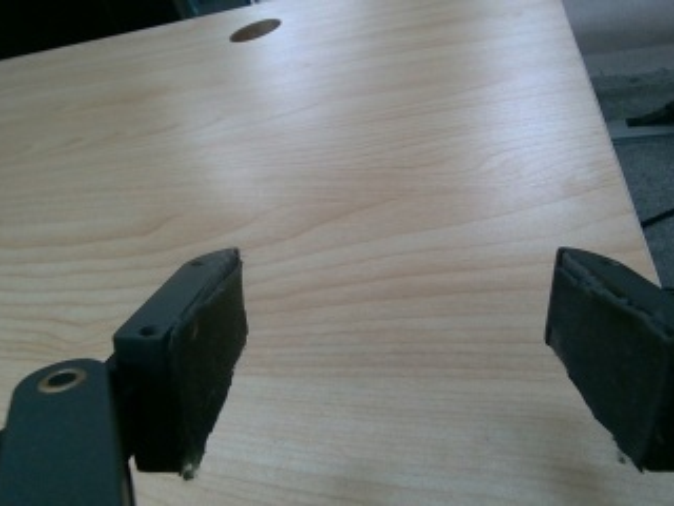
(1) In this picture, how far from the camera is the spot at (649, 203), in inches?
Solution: 39.4 in.
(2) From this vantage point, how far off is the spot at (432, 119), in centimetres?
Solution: 23.3 cm.
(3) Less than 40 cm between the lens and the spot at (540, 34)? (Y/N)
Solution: Y.
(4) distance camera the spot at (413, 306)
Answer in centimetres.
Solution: 15.4 cm.
